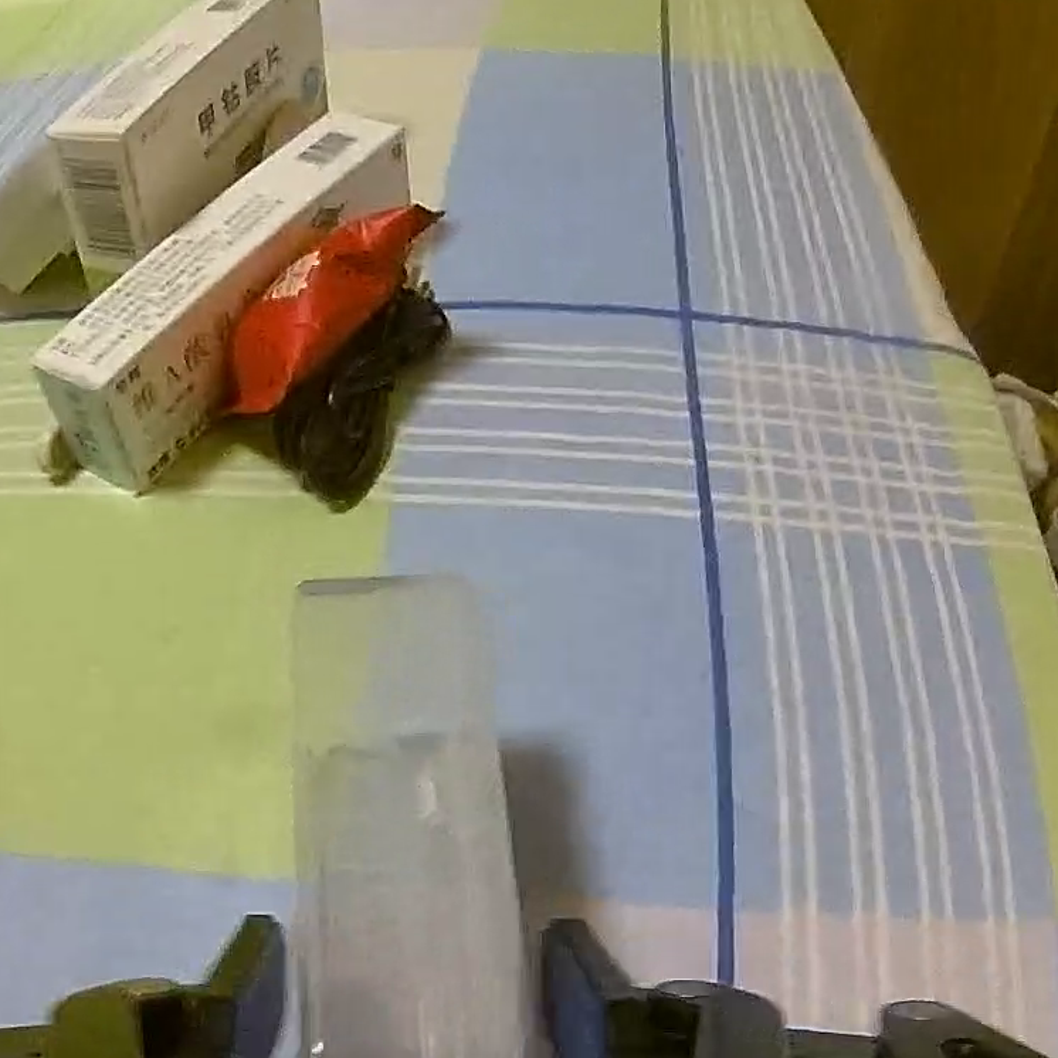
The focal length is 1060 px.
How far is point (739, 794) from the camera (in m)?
0.210
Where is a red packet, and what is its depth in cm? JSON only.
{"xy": [324, 312], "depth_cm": 24.2}
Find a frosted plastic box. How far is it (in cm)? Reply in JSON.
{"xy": [402, 844], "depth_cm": 13.3}
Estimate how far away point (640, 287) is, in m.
0.294
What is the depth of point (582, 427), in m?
0.266
